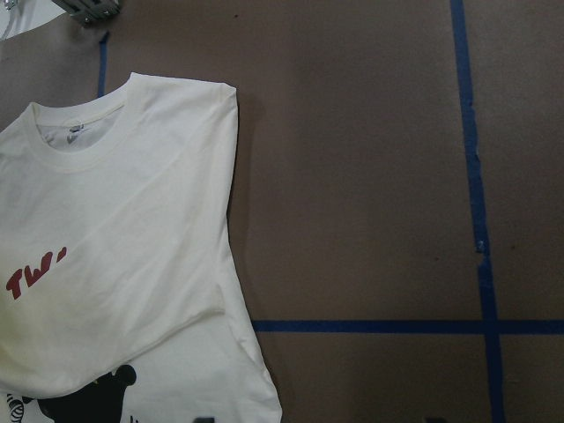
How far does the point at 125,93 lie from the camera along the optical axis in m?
0.477

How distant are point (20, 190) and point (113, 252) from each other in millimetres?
181

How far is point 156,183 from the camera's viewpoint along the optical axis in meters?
0.438

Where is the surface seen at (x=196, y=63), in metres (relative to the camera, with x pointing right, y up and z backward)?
(-0.095, 0.161, -0.447)

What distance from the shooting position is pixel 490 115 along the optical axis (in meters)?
0.323

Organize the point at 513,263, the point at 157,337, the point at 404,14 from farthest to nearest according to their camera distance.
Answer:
1. the point at 157,337
2. the point at 404,14
3. the point at 513,263

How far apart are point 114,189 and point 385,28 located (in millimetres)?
328

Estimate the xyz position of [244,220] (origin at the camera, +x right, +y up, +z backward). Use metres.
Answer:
(-0.037, -0.010, -0.391)

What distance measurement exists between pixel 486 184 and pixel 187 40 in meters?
0.345

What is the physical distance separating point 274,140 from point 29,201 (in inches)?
13.08

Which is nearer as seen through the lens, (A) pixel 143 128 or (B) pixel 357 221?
(B) pixel 357 221

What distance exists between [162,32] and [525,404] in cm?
49.9

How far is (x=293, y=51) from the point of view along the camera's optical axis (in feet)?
1.320

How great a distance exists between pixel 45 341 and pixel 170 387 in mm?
177

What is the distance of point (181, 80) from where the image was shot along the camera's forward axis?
1.473 feet

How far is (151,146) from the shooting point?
0.450 m

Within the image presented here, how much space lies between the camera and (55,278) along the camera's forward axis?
46.6cm

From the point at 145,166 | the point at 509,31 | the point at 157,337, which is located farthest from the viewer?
the point at 145,166

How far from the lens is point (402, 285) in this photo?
1.069 feet

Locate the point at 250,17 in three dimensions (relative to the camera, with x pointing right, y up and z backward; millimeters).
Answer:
(-34, 203, -429)

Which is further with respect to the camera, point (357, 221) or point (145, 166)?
point (145, 166)

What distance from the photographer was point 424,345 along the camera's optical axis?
312 mm

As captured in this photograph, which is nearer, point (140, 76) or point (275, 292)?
point (275, 292)
